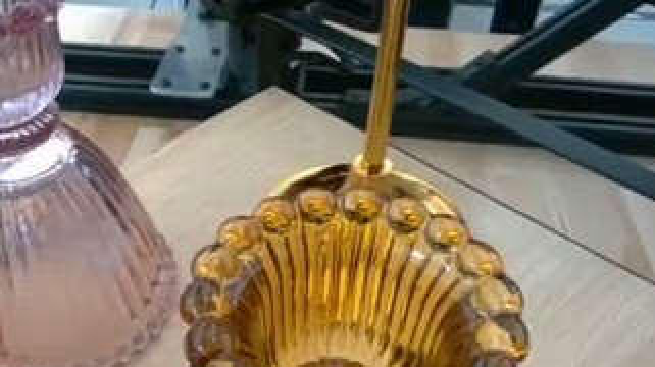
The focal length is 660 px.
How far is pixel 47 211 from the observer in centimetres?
15.1

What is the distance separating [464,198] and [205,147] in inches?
3.68

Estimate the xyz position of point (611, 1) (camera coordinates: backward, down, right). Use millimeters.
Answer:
(-448, -113, 177)

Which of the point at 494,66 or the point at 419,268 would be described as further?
the point at 494,66

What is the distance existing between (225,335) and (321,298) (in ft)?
0.059

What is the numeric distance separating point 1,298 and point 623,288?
6.93 inches

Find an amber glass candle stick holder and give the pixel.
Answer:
(354, 345)

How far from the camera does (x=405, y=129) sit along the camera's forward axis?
513 millimetres

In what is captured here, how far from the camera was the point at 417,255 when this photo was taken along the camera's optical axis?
0.075 metres

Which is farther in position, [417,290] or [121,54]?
[121,54]

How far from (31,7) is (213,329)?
0.305 feet

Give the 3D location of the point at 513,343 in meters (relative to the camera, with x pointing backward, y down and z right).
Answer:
(-0.064, 0.016, 0.018)

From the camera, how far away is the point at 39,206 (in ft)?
0.493

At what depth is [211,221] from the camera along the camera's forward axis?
211mm

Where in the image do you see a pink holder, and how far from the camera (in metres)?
[27, 233], 0.150 metres

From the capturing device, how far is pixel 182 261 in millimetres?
195

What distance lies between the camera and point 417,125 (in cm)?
51.2

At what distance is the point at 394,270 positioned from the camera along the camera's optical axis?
7.7cm

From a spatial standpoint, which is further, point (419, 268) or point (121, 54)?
point (121, 54)
